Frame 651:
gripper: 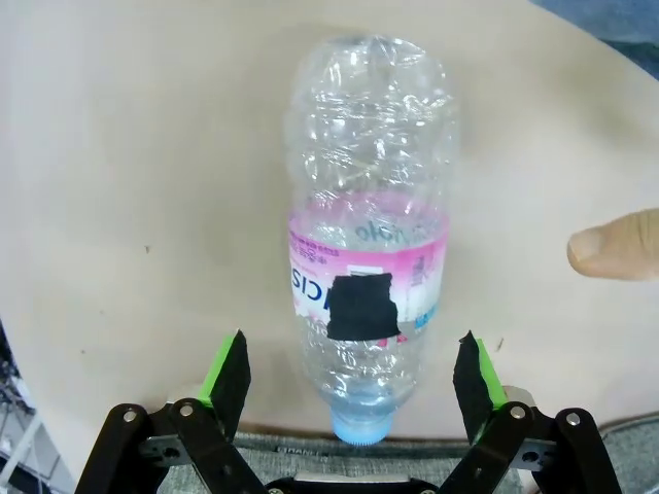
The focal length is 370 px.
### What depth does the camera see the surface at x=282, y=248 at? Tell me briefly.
The depth at the surface at x=282, y=248 is 16.2 cm.

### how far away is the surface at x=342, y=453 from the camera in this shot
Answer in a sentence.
The distance between the camera and the surface at x=342, y=453 comes out to 20.7 cm.

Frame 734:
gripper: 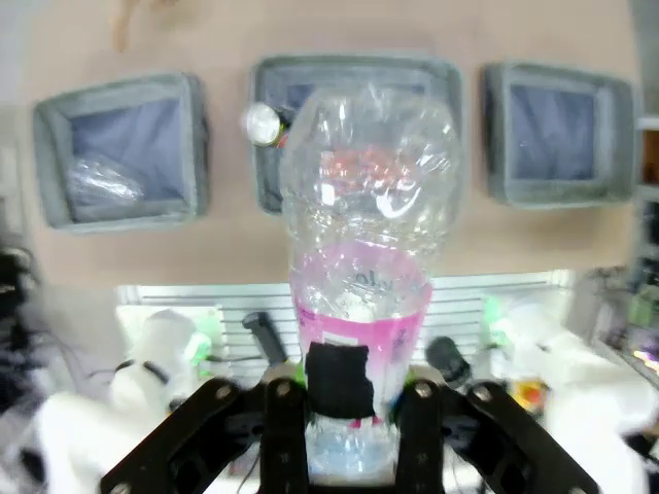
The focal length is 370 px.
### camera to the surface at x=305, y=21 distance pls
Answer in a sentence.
Relative to the camera, the surface at x=305, y=21 sits at a depth of 48.6 cm.

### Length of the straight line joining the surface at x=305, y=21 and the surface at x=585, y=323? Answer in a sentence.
The distance from the surface at x=305, y=21 to the surface at x=585, y=323 is 203.9 cm.

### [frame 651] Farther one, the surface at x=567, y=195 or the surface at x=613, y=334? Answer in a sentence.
Of the two, the surface at x=567, y=195 and the surface at x=613, y=334, the farther is the surface at x=613, y=334.

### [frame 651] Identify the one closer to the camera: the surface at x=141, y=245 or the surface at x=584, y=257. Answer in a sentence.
Of the surface at x=141, y=245 and the surface at x=584, y=257, nearest the camera position is the surface at x=584, y=257.

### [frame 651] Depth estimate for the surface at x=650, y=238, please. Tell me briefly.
The surface at x=650, y=238 sits 6.4 cm from the camera.

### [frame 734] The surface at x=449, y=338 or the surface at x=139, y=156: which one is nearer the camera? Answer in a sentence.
Depth-wise, of the surface at x=449, y=338 and the surface at x=139, y=156, the nearer is the surface at x=139, y=156.

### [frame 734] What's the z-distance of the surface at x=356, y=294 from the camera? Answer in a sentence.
From the lens, the surface at x=356, y=294 is about 8.6 cm away.

